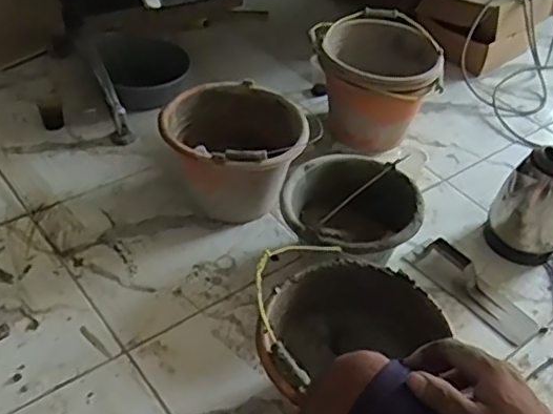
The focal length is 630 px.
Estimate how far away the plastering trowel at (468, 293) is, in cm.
119.6
